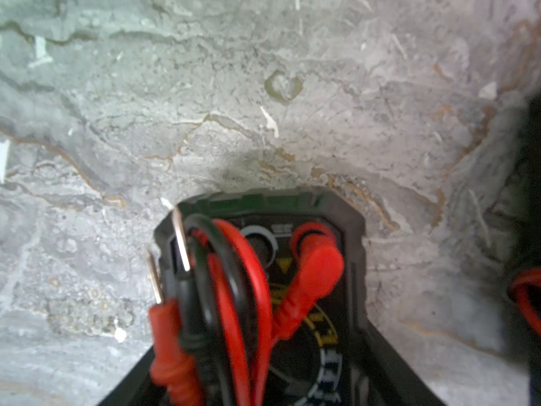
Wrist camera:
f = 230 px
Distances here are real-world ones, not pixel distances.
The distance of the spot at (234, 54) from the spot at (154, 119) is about 4.2 cm.
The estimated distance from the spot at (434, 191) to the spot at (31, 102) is 17.6 cm.
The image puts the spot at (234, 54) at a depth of 9.0 cm.
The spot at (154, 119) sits 9.7 cm from the camera.
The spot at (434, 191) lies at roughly 8.9 cm from the camera.
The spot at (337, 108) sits 8.9 cm from the camera.
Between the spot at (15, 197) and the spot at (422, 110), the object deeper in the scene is the spot at (15, 197).
